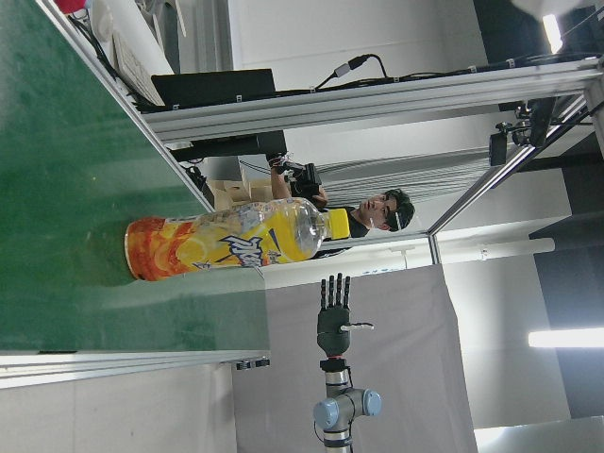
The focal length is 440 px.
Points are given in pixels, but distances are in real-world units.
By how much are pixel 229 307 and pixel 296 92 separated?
463 mm

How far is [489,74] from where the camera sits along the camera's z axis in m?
0.72

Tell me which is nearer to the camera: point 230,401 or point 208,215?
point 208,215

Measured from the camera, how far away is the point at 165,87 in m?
1.17

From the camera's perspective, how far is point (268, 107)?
72.7 cm

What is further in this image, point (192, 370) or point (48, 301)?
point (192, 370)

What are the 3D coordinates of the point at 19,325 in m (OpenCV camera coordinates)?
(-0.166, 0.058, 0.253)

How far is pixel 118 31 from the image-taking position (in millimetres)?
1195

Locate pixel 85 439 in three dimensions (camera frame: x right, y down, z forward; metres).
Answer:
(-0.341, 0.334, 0.679)

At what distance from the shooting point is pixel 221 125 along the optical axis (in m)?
0.74

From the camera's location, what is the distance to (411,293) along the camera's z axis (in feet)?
6.03

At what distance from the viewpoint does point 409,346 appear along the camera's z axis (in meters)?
1.78

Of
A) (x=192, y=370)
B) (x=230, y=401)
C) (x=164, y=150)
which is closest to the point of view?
(x=164, y=150)

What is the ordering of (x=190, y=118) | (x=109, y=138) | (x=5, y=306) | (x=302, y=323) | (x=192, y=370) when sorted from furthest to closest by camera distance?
(x=302, y=323), (x=192, y=370), (x=190, y=118), (x=109, y=138), (x=5, y=306)

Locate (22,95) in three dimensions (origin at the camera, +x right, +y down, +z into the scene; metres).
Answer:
(-0.181, -0.084, 0.279)

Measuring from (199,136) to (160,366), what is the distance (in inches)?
16.04

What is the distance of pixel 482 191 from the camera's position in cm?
129.2

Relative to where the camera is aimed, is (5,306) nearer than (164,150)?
Yes

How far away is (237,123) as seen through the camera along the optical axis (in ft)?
2.42

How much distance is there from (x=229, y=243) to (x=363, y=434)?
1540 millimetres

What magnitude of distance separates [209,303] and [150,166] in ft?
1.03

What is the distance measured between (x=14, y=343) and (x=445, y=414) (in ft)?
5.75

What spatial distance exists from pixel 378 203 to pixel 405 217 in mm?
148
